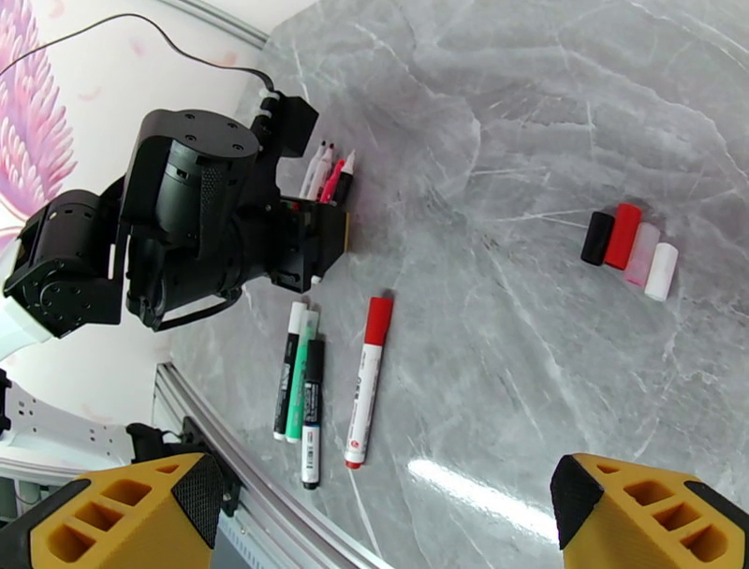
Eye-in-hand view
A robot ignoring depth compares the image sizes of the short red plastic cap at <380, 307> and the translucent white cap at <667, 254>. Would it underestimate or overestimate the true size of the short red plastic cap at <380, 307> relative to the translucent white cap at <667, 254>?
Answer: underestimate
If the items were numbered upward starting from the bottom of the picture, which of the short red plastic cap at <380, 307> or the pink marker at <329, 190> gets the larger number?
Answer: the pink marker
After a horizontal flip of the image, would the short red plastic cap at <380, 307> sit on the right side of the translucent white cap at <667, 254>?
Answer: yes
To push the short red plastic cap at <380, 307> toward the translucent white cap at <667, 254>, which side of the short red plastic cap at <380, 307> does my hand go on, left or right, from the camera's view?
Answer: left
